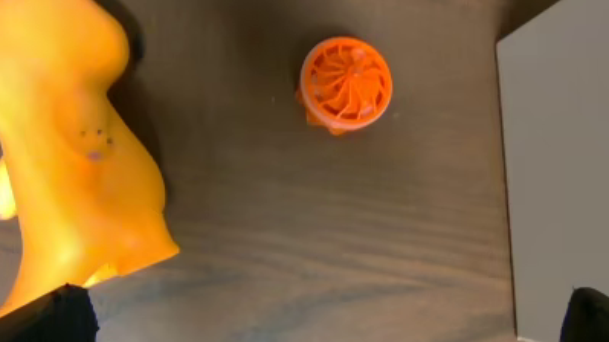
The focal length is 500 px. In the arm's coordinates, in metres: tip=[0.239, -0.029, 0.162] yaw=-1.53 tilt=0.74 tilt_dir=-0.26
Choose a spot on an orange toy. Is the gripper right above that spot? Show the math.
Orange toy: at (345, 77)
Going straight down, the gripper lands at: (232, 279)
Error right in the picture ≈ 0.052 m
Error up in the picture ≈ 0.107 m
Picture right, in the arm's axes = (cos(yaw), sin(yaw)) = (cos(-1.53), sin(-1.53)) = (0.041, -0.999)
Picture up, in the arm's axes = (-sin(yaw), cos(yaw)) = (0.999, 0.041)
Move = error right × picture right + error up × picture up = 0.052 × (0.041, -0.999) + 0.107 × (0.999, 0.041) = (0.109, -0.048) m
Goal = tip + move = (0.239, -0.029) + (0.109, -0.048) = (0.348, -0.077) m
Distance to move = √(0.109² + (-0.048)²) = 0.119 m
Lined up (within 0.02 m)? 0.119 ≥ 0.02, so no
